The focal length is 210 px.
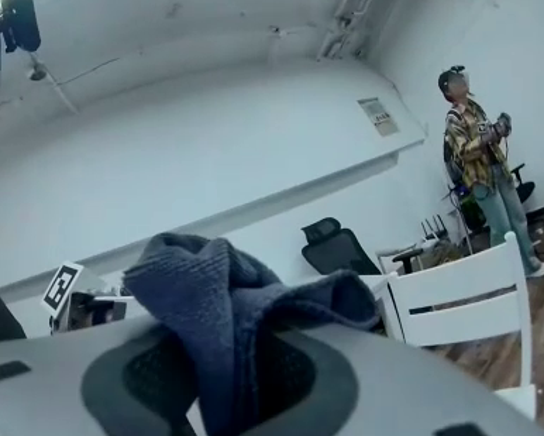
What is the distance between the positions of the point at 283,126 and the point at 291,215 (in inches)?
34.26

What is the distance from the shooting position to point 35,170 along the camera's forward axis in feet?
3.953

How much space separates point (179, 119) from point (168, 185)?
671 mm

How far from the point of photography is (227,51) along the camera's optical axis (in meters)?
1.842

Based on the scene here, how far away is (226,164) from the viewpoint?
1739mm

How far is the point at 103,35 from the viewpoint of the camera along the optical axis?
1.120 m

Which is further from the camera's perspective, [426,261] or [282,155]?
[282,155]

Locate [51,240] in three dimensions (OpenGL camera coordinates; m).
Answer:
(-1.740, -0.220, -1.171)

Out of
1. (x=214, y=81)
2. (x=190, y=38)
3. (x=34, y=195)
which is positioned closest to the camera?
(x=34, y=195)

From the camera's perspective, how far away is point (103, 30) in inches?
42.46

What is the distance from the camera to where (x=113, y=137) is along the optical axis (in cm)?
149.5

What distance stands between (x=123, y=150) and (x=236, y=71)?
4.883ft

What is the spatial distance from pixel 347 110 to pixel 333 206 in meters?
1.174

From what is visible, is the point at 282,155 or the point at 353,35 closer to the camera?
the point at 282,155

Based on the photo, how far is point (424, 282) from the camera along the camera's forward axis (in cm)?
52.7

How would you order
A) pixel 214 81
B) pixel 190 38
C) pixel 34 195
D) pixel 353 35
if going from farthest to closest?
pixel 353 35 → pixel 214 81 → pixel 190 38 → pixel 34 195

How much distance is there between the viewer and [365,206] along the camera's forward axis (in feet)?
7.161

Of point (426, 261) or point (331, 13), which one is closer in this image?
point (426, 261)

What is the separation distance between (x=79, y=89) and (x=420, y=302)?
2.674 meters

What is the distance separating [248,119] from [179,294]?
209.0 cm

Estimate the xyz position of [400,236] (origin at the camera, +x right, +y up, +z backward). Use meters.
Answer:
(1.392, -0.207, -2.213)

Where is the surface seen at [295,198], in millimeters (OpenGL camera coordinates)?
(218, 181, -2000)

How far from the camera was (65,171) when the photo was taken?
1303 mm
